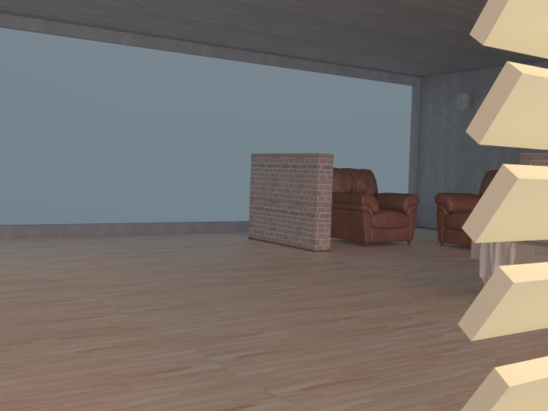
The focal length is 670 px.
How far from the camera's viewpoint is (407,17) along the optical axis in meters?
6.73

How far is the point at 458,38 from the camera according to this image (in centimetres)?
769

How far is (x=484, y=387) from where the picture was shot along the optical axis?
428mm

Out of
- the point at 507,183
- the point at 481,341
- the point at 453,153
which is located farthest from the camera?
the point at 453,153

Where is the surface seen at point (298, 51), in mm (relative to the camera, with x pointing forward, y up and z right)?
(9000, 2076, 333)

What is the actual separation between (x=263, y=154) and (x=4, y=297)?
422 centimetres

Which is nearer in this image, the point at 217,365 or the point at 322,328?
the point at 217,365

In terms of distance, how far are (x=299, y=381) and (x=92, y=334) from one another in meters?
1.23

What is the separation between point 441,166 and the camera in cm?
1050

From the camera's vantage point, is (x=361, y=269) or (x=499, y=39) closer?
(x=499, y=39)

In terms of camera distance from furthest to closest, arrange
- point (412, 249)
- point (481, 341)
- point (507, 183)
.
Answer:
1. point (412, 249)
2. point (481, 341)
3. point (507, 183)

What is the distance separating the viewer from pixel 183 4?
6634 millimetres

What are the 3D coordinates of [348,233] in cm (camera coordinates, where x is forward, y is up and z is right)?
(808, -34, 90)

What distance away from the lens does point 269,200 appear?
7.96 metres

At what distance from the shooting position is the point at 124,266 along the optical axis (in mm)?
5806

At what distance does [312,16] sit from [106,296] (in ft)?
12.6

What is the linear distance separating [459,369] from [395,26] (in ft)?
16.4

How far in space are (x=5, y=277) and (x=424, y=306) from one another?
3.04 metres

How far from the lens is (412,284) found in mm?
5239

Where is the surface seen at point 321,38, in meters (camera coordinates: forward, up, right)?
(8.01, 2.02, 0.57)

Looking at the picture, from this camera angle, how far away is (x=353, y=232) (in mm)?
7984

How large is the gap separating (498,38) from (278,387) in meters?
2.42

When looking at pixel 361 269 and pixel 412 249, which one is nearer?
pixel 361 269
